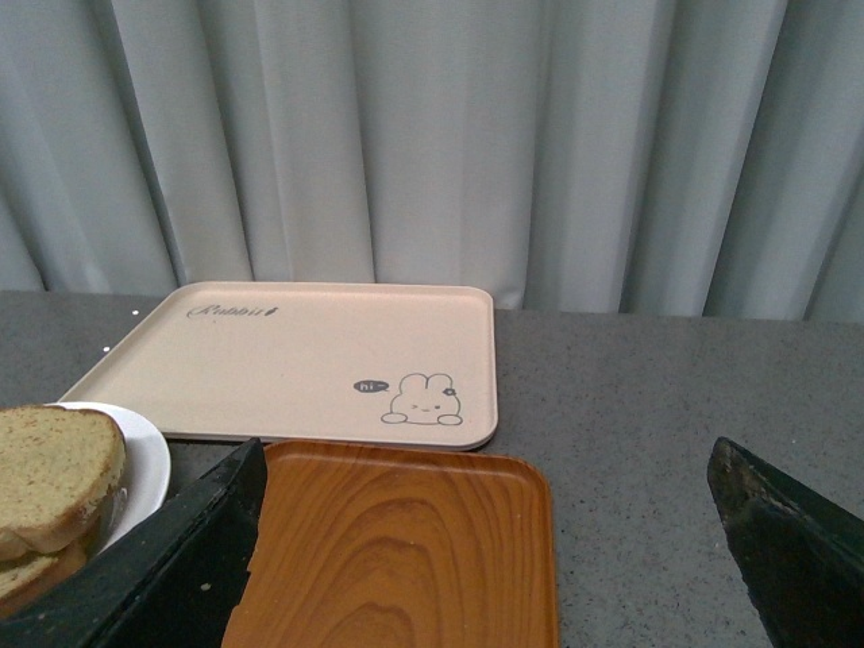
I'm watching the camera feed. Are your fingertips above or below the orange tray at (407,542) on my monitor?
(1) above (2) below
(1) above
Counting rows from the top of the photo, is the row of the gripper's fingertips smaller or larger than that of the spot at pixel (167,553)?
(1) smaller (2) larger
(1) smaller
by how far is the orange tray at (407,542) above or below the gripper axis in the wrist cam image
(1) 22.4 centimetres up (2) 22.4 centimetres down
(2) 22.4 centimetres down
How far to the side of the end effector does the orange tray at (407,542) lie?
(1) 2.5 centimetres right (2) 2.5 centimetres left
(2) 2.5 centimetres left
